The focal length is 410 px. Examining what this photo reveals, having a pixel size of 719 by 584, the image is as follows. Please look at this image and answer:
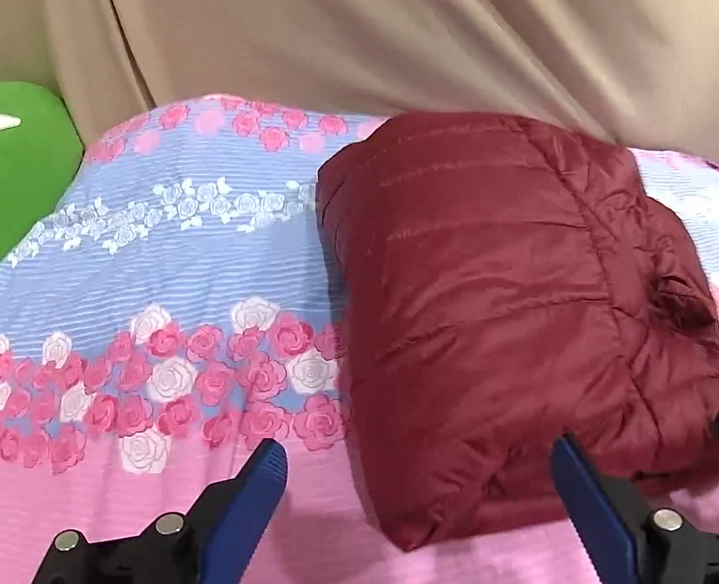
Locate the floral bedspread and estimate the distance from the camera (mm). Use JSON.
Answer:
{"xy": [155, 270], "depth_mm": 322}

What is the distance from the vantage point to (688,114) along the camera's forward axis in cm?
43.7

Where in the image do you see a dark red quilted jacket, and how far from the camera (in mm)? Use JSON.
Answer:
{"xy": [517, 310], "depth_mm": 216}

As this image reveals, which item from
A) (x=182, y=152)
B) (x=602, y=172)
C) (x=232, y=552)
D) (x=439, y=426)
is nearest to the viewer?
(x=232, y=552)

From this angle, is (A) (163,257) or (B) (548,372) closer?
(B) (548,372)

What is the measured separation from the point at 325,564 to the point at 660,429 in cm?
19.4

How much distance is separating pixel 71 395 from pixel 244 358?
13.8cm

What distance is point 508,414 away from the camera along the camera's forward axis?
6.99 inches

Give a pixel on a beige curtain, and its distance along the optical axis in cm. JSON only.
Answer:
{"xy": [418, 1], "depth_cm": 34.9}

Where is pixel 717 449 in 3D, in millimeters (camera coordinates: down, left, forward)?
(87, -204, 150)

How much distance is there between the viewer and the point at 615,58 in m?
0.38

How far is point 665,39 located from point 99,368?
71.3 cm

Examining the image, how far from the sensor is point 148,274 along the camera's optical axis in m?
0.32

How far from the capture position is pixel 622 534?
5.5cm

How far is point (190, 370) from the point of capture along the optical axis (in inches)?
9.86

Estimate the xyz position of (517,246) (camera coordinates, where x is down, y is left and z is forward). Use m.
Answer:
(-0.029, -0.095, 0.233)

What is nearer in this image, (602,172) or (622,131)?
(602,172)

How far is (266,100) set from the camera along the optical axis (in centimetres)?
44.6

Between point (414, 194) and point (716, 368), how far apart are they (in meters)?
0.24

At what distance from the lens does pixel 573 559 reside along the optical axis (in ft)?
0.54
